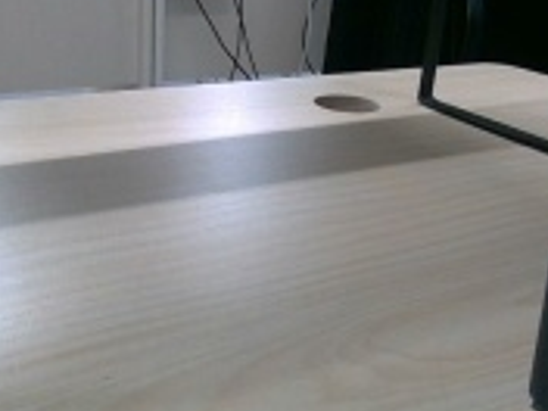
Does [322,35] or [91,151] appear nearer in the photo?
[91,151]

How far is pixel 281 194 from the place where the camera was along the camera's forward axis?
16.17 inches

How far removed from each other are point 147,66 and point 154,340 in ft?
4.554

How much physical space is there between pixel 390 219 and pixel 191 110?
0.228m

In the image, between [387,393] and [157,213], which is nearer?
[387,393]

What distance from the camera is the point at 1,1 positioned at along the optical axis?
135.0 centimetres

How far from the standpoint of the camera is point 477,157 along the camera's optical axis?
51.3 cm

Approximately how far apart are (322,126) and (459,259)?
0.742 ft

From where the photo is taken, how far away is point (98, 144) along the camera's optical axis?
1.517 feet

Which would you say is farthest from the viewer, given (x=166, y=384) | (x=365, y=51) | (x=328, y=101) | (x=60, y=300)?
(x=365, y=51)

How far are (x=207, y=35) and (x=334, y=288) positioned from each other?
54.76 inches

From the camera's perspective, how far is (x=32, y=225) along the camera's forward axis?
340 mm

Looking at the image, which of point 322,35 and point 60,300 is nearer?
point 60,300

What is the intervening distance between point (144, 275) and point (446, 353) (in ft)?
0.439

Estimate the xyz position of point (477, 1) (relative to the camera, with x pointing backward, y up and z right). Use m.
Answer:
(-1.276, 0.366, 0.363)

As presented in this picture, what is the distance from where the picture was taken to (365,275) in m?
0.327

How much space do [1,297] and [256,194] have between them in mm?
173

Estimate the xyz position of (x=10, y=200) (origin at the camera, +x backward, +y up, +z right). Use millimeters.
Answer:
(-364, 3, -146)

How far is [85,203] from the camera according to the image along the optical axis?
370 millimetres

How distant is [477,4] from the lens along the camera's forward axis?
1.277 metres

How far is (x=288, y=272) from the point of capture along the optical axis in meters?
0.321

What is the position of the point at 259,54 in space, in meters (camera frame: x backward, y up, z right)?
(-1.715, 0.375, -0.039)

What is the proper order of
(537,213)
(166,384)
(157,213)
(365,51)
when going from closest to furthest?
(166,384)
(157,213)
(537,213)
(365,51)
